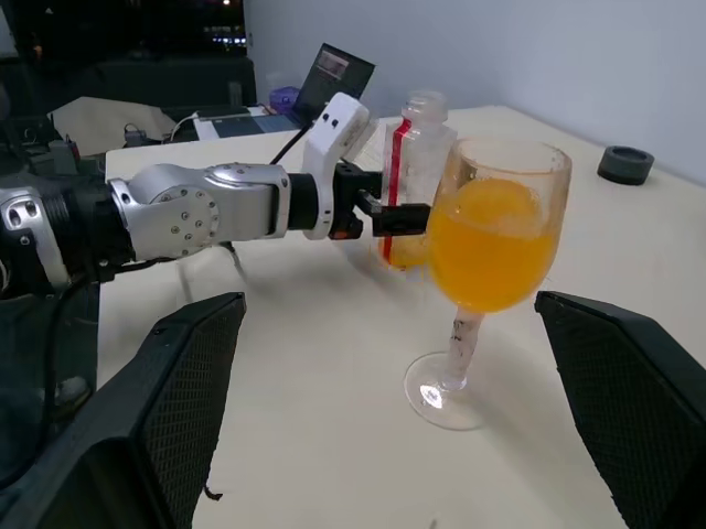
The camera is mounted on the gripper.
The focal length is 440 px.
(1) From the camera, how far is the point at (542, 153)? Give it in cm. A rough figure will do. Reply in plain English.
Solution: The depth is 20 cm.
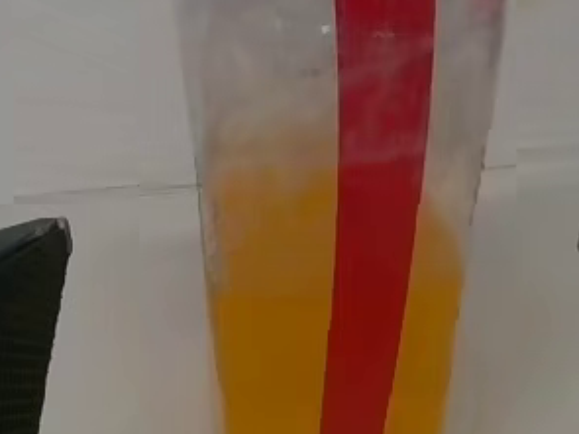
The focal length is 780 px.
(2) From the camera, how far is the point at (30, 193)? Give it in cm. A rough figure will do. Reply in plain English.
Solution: The depth is 23 cm.
